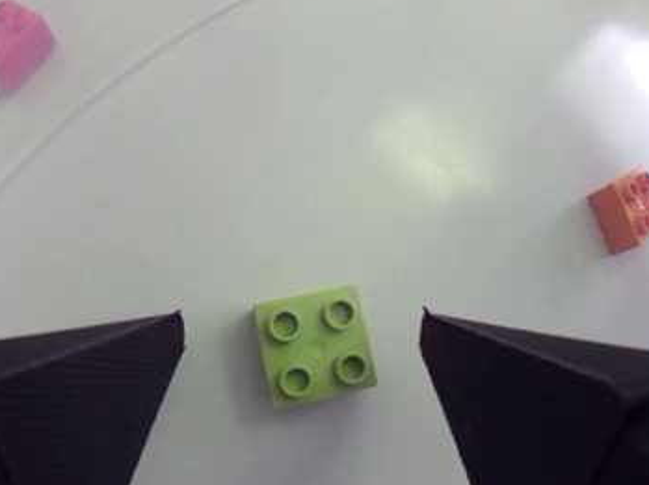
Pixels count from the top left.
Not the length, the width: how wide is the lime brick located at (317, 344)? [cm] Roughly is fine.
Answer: 3 centimetres
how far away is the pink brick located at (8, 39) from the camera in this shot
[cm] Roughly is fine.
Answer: 13 centimetres
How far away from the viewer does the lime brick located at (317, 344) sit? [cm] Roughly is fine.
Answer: 12 centimetres
